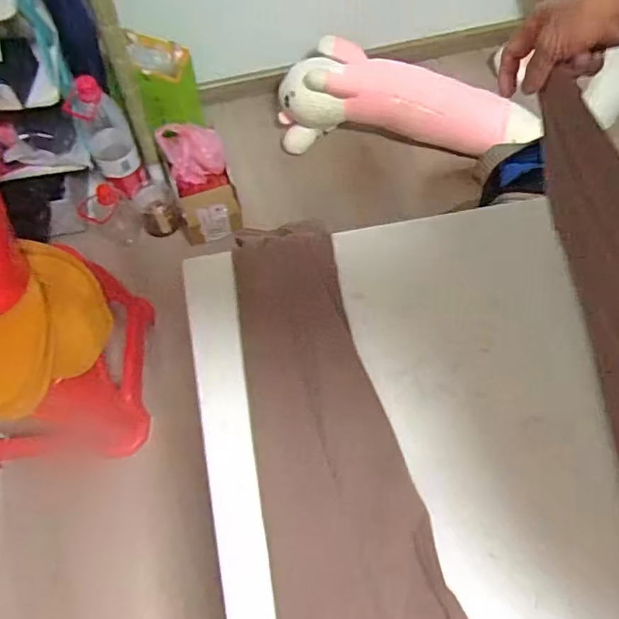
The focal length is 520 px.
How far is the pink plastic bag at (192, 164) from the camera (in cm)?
107.8
